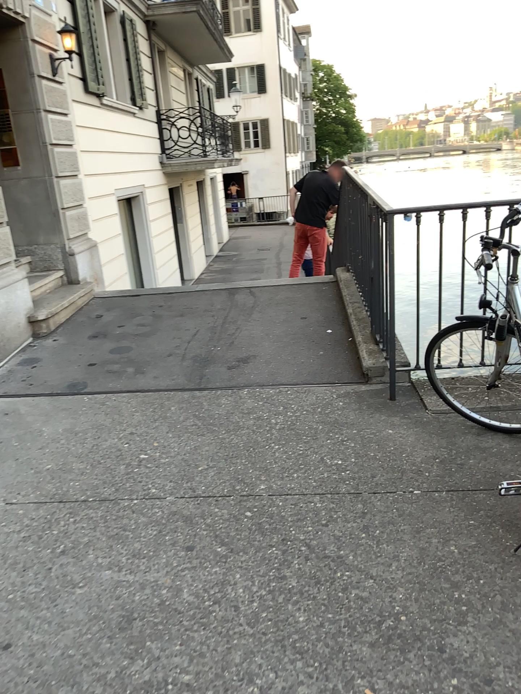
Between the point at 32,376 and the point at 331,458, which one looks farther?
the point at 32,376

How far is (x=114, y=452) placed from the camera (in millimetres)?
3021

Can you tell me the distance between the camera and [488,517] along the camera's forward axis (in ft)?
7.53

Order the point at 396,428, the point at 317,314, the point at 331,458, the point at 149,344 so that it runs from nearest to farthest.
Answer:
1. the point at 331,458
2. the point at 396,428
3. the point at 149,344
4. the point at 317,314

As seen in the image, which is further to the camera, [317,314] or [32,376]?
[317,314]

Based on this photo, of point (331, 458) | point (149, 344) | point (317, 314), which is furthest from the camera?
point (317, 314)

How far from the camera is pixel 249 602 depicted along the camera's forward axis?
6.36 ft

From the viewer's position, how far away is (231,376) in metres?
3.96

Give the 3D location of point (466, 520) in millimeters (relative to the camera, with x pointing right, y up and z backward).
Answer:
(813, -696, -2289)

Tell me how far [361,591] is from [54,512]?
1367 millimetres

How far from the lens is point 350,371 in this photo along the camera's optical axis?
3.97m

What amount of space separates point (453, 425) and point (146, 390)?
196 centimetres

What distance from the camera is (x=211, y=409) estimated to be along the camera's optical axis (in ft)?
11.6

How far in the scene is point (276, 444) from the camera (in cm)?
302

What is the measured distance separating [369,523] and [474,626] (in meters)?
0.60

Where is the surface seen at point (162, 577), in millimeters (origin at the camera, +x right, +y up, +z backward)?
(-356, -838, -2080)

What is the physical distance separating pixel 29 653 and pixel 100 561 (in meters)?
0.43

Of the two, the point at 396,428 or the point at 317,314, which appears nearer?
the point at 396,428

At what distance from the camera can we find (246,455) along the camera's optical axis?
9.58 ft

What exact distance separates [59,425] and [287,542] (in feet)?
5.79

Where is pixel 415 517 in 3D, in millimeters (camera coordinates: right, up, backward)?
(620, -698, -2332)

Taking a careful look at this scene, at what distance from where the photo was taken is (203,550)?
7.26 ft

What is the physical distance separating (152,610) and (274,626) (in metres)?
0.42
